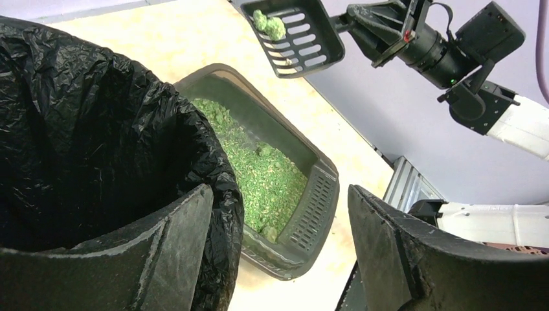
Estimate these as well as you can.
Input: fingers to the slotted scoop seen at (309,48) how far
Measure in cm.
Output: 25.2 centimeters
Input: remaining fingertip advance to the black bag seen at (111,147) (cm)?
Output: 5.9 centimeters
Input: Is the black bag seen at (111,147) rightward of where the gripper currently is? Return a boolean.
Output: false
